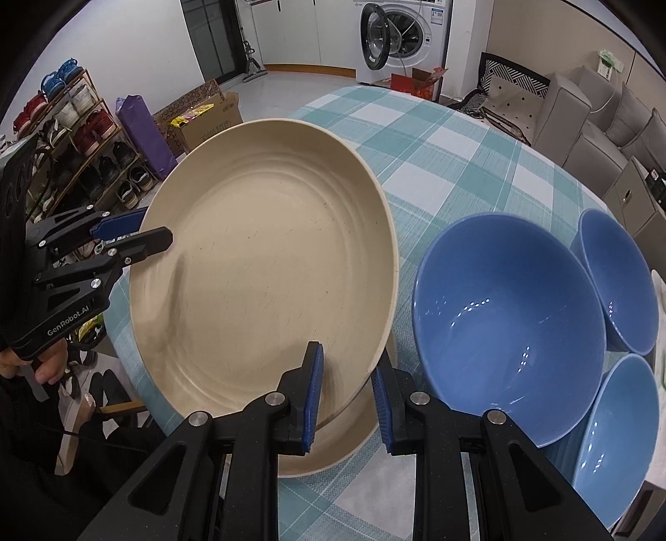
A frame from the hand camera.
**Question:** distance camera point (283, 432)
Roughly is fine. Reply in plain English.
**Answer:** The image puts point (283, 432) at a depth of 0.07 m.

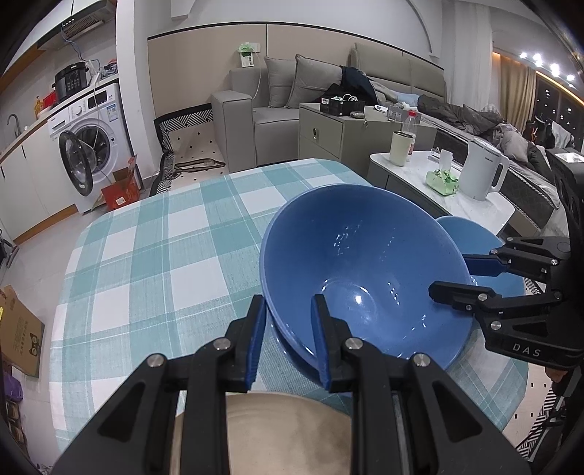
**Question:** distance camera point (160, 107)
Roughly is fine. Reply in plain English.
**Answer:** The image puts point (160, 107) at a depth of 1.46 m.

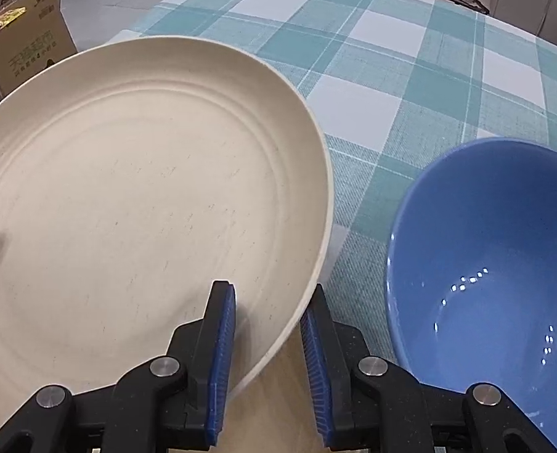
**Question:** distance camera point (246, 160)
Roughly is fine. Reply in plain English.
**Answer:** The image puts point (246, 160) at a depth of 0.16 m.

